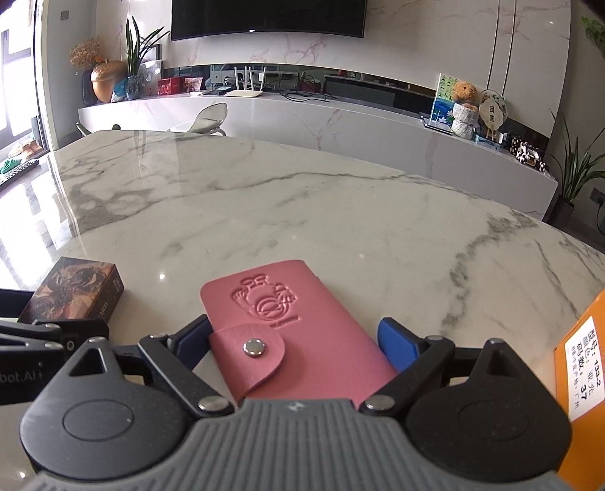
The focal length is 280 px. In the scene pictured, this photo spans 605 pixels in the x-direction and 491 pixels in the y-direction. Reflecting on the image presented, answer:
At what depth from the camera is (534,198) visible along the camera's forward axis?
1.077 metres

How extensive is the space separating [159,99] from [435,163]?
5.366 ft

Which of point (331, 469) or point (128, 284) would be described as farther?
point (128, 284)

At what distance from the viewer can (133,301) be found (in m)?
0.166

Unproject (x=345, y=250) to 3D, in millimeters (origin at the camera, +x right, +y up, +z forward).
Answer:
(38, 3, 223)

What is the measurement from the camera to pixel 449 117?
1.211 meters

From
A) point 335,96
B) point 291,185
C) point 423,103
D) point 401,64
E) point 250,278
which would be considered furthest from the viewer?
point 335,96

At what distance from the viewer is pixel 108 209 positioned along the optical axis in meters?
0.250

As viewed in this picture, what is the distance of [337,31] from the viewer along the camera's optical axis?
107.6 cm

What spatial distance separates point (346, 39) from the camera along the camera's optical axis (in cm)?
117.1

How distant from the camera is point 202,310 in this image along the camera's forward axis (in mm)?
167

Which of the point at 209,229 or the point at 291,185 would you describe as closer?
the point at 209,229

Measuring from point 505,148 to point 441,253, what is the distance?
1488 mm

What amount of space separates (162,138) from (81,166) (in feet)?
0.508

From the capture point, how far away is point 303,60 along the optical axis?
132.1cm

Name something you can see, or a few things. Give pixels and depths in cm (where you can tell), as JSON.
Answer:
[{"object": "pink wallet", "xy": [287, 325], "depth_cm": 13.9}, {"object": "orange box", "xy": [582, 363]}]

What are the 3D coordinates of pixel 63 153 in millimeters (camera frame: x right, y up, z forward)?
(-484, 208, 408)

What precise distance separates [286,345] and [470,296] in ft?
0.506
